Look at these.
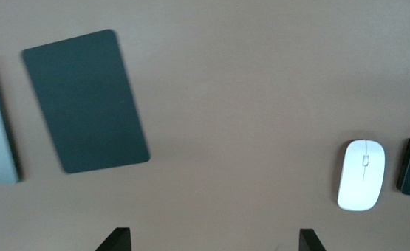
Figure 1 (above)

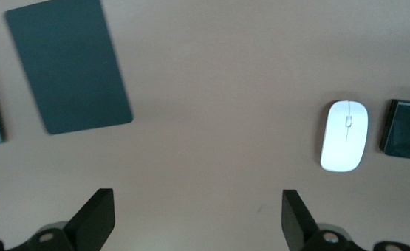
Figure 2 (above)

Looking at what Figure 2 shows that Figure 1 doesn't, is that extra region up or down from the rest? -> down
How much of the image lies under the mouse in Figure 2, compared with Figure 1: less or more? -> more
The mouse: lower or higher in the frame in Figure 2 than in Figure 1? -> higher
